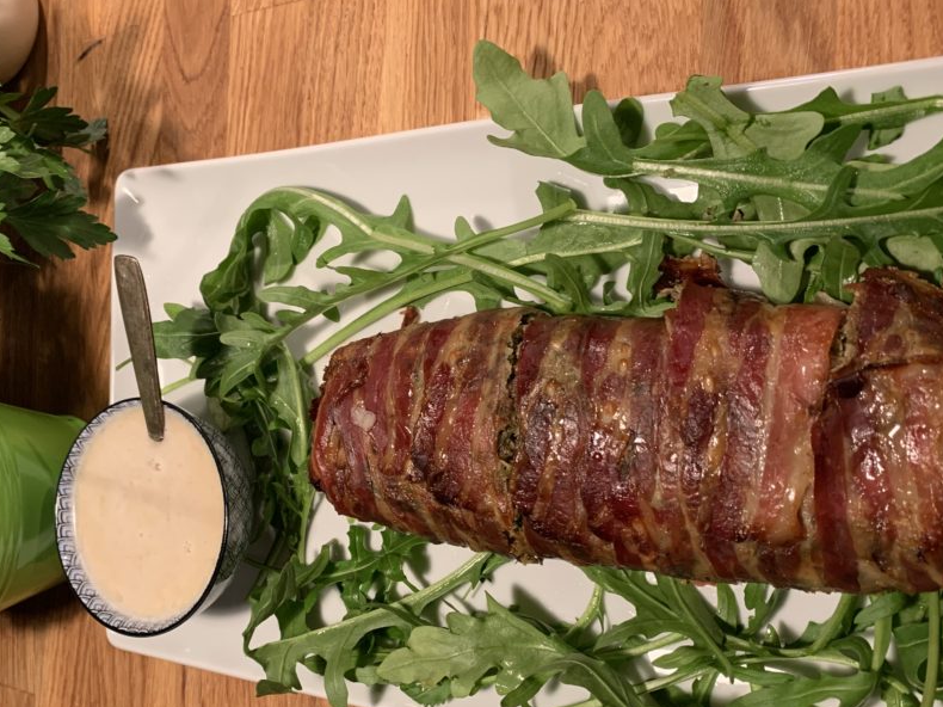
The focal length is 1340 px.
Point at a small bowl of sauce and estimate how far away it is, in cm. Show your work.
Location: (153, 517)
Opposite edges: (135, 634), (167, 403)
Size in the image = sqrt((167 - 135)**2 + (634 - 403)**2) = 233 px
True size ~ 10.0 cm
Depth = focal length * true size / size in the image = 1340 * 10.0 / 233 = 57.5 cm
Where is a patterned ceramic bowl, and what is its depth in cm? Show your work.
Location: (230, 533)
Opposite edges: (74, 591), (242, 461)
Size in the image = sqrt((242 - 74)**2 + (591 - 461)**2) = 212 px
True size ~ 9.1 cm
Depth = focal length * true size / size in the image = 1340 * 9.1 / 212 = 57.5 cm
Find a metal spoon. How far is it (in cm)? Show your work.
Location: (140, 340)
Opposite edges: (124, 256), (159, 440)
Size in the image = sqrt((159 - 124)**2 + (440 - 256)**2) = 187 px
True size ~ 7.9 cm
Depth = focal length * true size / size in the image = 1340 * 7.9 / 187 = 56.6 cm
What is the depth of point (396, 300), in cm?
56.8
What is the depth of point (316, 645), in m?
0.57
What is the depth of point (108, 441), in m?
0.59
